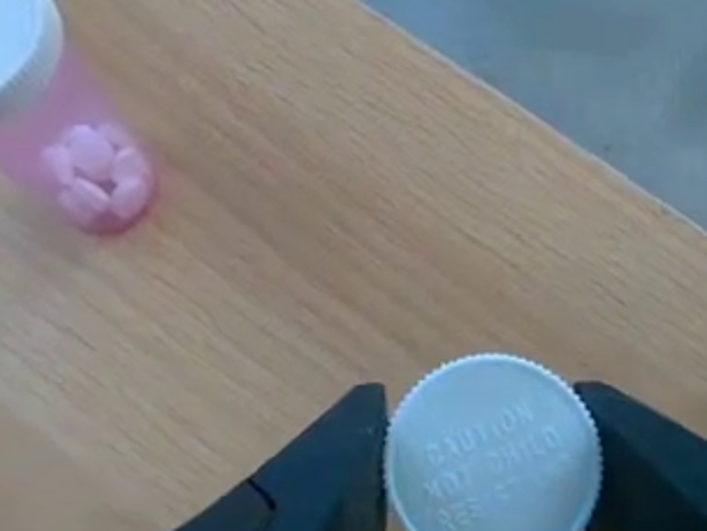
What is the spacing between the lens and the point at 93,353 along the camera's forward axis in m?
0.16

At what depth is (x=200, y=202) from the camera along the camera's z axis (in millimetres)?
165

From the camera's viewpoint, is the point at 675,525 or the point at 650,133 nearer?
the point at 675,525

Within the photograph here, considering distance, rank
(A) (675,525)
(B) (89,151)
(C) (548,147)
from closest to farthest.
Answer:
(A) (675,525) → (B) (89,151) → (C) (548,147)

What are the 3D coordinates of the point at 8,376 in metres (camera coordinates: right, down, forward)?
(-0.069, 0.022, 0.156)

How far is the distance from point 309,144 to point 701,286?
0.302ft

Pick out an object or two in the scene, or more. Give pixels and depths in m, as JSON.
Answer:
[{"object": "white-capped bottle", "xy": [492, 462], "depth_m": 0.089}]

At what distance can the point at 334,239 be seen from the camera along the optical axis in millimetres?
163

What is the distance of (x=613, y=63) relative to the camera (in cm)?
124.9

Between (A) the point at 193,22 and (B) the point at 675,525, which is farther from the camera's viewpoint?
(A) the point at 193,22

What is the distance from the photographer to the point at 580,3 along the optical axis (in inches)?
50.34

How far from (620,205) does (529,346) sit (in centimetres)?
3.9

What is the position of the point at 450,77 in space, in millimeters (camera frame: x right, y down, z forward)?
(23, -43, 172)

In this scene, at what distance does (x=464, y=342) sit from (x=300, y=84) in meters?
0.07

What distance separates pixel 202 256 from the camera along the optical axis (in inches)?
6.39

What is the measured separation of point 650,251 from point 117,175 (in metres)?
0.11

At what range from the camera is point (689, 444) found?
80 millimetres

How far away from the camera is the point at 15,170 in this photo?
136 mm
